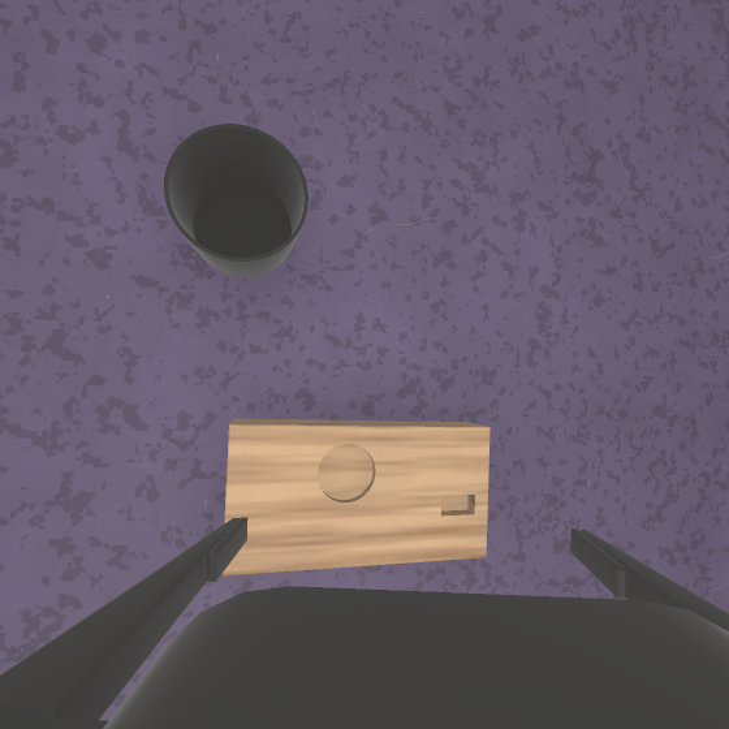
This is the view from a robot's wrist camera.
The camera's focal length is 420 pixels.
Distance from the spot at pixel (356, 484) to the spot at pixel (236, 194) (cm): 16
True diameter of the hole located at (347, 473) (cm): 3
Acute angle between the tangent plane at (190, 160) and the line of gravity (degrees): 3
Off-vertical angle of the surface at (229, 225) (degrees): 90
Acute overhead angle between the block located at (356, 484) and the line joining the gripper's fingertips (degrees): 1
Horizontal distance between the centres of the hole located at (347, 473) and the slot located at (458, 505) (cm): 6
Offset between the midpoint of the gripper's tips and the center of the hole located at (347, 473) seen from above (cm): 1
